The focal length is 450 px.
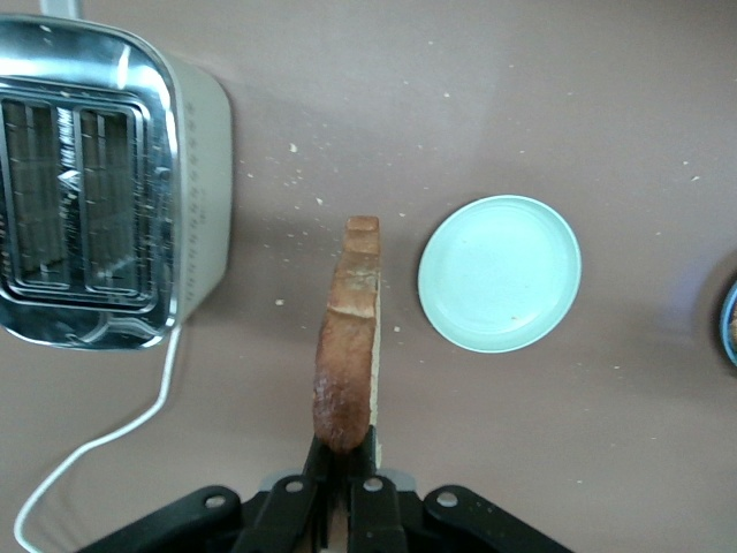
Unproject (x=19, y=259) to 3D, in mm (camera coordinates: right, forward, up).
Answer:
(-274, 343, 17)

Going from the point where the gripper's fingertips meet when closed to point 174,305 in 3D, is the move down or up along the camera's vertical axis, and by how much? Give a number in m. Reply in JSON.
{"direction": "up", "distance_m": 0.042}

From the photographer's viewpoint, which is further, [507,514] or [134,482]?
[134,482]

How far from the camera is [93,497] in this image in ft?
2.040

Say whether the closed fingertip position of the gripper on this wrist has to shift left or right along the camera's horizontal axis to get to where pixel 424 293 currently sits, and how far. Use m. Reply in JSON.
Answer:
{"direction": "right", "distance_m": 0.074}

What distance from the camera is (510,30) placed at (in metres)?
0.479

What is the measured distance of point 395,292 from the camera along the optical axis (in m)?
0.559

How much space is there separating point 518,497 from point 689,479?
0.876 feet

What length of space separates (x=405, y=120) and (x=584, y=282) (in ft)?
1.007

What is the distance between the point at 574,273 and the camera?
1.806 ft

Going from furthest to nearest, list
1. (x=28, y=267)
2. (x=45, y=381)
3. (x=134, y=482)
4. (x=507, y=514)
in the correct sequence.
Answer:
(x=134, y=482)
(x=45, y=381)
(x=28, y=267)
(x=507, y=514)

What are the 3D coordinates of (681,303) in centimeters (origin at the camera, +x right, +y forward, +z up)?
(41.3, 59.1, -2.9)

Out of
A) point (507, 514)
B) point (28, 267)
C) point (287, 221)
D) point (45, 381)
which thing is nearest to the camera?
point (507, 514)

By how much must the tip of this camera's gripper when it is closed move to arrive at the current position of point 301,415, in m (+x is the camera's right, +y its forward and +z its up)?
(-0.086, 0.439, -0.119)

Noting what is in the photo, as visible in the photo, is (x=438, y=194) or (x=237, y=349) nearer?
(x=438, y=194)

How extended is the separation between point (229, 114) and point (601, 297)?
1.652 ft

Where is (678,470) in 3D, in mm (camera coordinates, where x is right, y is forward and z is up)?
(468, 674, -288)

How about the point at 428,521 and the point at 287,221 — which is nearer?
the point at 428,521

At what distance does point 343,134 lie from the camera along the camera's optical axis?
0.500 metres

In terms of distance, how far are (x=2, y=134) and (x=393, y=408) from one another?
1.635ft

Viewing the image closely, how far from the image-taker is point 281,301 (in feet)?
1.813

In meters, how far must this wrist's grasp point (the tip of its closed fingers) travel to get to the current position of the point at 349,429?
0.034

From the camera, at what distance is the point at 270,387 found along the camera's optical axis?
58.7 cm

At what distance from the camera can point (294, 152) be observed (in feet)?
1.647

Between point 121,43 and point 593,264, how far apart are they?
21.41 inches

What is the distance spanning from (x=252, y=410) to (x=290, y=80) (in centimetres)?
41.4

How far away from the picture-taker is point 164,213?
0.337m
